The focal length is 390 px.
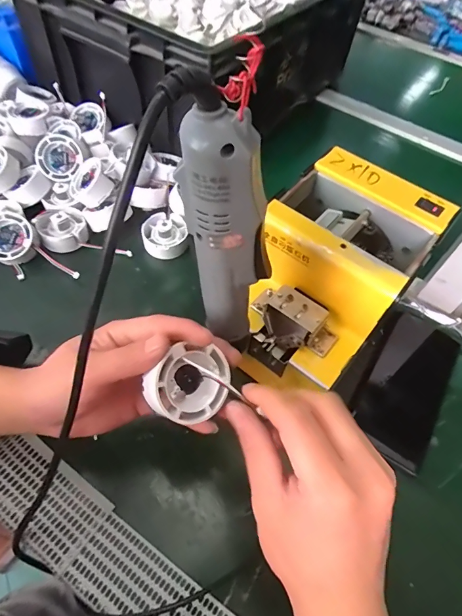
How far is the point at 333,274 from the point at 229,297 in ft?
0.304

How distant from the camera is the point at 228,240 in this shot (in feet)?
0.704

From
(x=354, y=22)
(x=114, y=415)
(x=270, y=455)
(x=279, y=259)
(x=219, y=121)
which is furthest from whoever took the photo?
(x=354, y=22)

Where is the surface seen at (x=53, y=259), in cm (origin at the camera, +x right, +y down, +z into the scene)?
(-21.0, -5.8, 45.6)

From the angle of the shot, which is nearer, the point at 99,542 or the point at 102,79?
the point at 99,542

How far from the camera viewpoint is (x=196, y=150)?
0.601 feet

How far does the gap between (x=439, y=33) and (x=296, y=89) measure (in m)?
0.493

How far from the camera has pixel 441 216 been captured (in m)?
0.314

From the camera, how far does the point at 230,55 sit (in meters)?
0.420

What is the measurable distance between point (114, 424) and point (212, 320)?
0.364 ft

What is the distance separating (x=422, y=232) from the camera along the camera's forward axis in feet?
1.048

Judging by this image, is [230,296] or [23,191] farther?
[23,191]

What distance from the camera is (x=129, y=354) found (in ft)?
0.796

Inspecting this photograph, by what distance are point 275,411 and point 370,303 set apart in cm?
12.7

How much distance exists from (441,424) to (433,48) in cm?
84.5

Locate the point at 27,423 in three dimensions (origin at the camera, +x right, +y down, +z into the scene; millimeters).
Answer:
(-144, 82, 273)

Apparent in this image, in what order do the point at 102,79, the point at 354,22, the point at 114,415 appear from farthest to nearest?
the point at 354,22, the point at 102,79, the point at 114,415

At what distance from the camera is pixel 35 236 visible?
449 millimetres

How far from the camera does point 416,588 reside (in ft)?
0.975

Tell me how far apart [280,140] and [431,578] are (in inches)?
26.36

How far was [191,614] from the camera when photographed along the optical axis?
0.887 ft

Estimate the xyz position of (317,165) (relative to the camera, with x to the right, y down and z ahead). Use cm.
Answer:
(7.8, -12.7, 34.4)

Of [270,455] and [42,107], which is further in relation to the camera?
[42,107]
